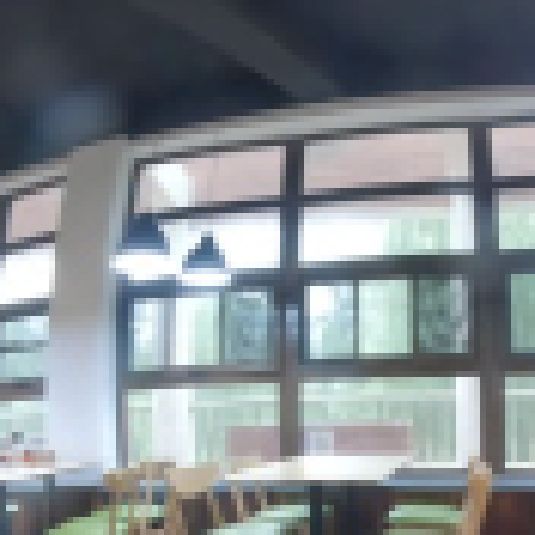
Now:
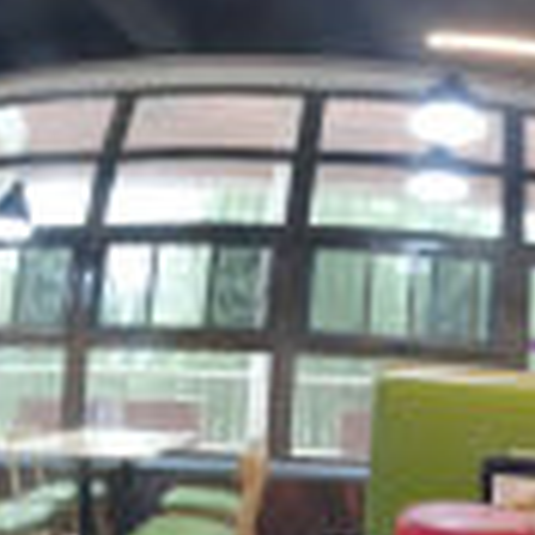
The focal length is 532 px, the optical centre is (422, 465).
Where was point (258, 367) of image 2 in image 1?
[464, 388]
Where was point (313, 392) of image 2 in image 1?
[518, 407]
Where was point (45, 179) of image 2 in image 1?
[231, 227]
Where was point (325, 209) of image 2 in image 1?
[510, 234]
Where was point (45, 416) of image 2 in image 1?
[262, 445]
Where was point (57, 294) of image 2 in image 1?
[262, 332]
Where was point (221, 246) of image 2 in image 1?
[420, 277]
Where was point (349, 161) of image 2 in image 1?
[524, 185]
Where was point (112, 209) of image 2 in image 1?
[304, 250]
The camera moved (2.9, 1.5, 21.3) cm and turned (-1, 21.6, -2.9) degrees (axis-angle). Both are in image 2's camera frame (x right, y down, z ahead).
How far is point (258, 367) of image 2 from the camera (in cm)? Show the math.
Same point in image 1: (464, 388)
Lens distortion: too large to triangulate
Depth ~ 290.5 cm
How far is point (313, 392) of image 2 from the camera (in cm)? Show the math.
Same point in image 1: (518, 407)
Lens distortion: small
Corrected for the turn = (518, 407) rotated by (1, -21.6, 2.9) degrees = (318, 397)
Shift in x = 318 - 313 = 5 px, too small to triangulate
Depth ~ 297.0 cm
